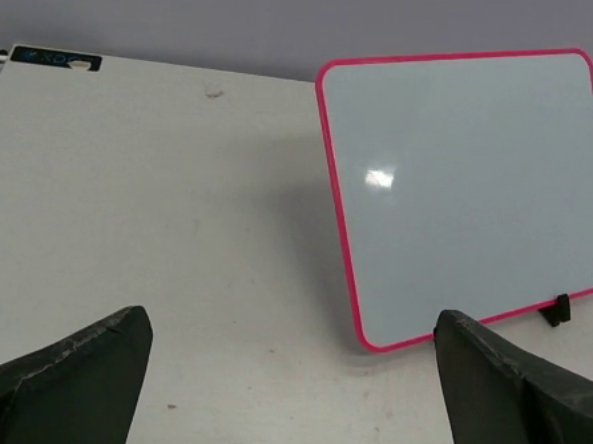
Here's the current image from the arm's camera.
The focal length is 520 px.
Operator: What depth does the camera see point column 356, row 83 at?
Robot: The depth is 0.501 m.
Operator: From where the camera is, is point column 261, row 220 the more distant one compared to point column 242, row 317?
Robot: Yep
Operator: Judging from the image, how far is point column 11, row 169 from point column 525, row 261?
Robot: I'd say 0.571 m.
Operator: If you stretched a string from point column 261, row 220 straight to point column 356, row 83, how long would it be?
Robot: Close to 0.189 m.
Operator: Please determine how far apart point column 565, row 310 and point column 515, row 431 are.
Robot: That's roughly 0.541 m.
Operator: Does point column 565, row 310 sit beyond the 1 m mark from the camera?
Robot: Nope
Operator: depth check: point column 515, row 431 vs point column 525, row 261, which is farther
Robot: Point column 525, row 261.
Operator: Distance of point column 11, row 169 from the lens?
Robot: Its depth is about 0.583 m.
